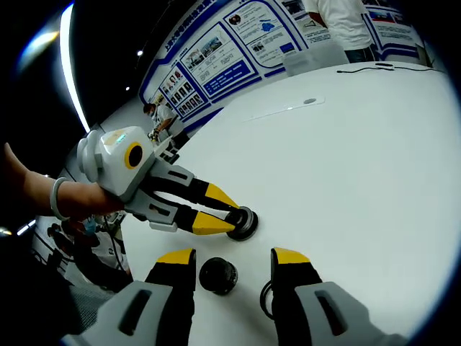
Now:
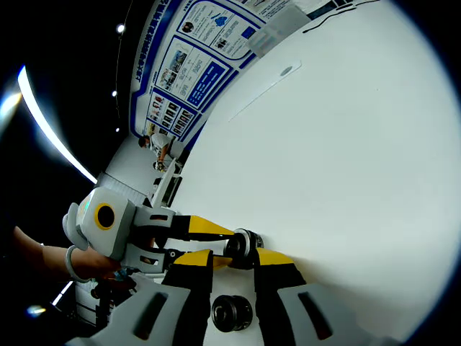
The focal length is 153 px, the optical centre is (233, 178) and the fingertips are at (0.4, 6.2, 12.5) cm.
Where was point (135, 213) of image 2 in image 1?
[153, 164]
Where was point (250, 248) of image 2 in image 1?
[250, 225]
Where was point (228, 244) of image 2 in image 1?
[230, 215]
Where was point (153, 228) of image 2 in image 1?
[169, 182]
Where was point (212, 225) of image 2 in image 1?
[224, 196]
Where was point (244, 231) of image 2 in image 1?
[248, 210]
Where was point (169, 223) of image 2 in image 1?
[188, 183]
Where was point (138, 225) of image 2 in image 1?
[154, 176]
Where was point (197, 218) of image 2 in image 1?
[214, 186]
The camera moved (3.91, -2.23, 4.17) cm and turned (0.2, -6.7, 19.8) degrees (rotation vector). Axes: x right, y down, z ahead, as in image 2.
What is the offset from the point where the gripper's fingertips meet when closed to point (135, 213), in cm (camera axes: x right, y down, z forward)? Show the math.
Match in image 1: (153, 164)
Lens distortion: too large to triangulate
Depth: about 14.9 cm
Right of the camera: about -11.5 cm
Down from the camera: about 4.2 cm
Offset = (right, down, depth) - fingertips = (-11.5, 4.2, 14.9) - (0.4, 6.2, 12.5) = (-11.9, -2.0, 2.4) cm
Between the fingers? no
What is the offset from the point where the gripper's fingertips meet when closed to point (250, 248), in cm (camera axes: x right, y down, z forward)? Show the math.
Match in image 1: (250, 225)
Lens distortion: too large to triangulate
Depth: about 12.0 cm
Right of the camera: about 1.4 cm
Down from the camera: about 6.0 cm
Offset = (right, down, depth) - fingertips = (1.4, 6.0, 12.0) - (0.4, 6.2, 12.5) = (1.0, -0.2, -0.5) cm
Between the fingers? yes
